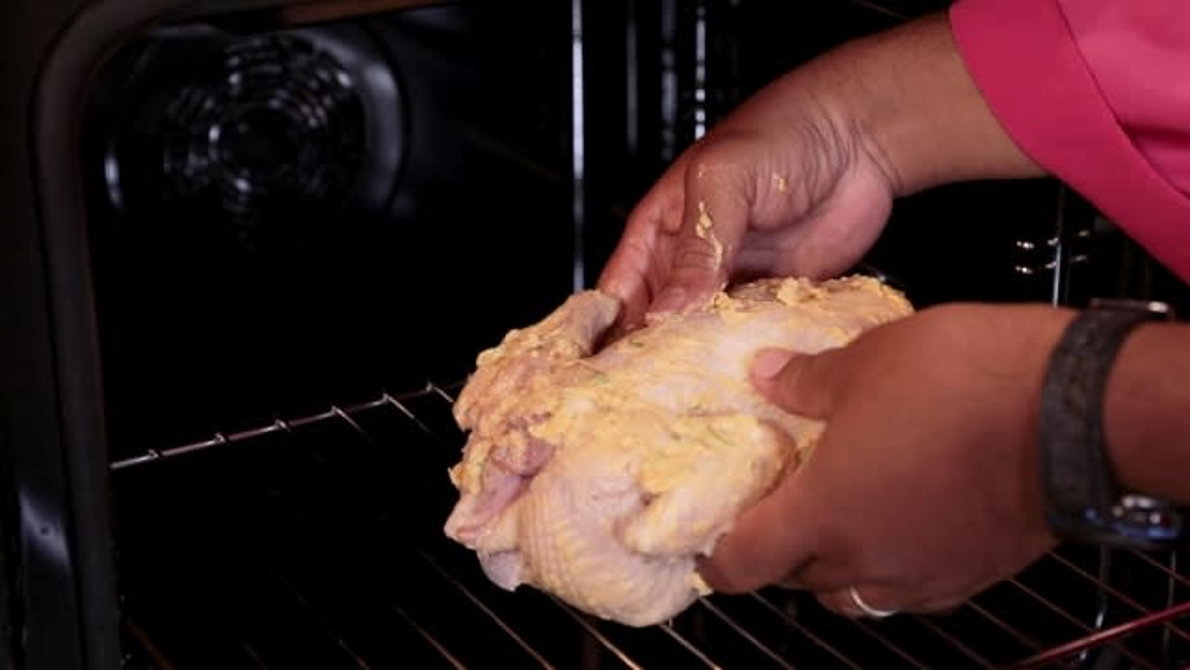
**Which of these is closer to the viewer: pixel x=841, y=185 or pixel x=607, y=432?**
Pixel x=607, y=432

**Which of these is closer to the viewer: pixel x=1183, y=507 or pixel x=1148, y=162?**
Pixel x=1183, y=507

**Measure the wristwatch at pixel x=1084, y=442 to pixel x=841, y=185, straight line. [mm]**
295 mm

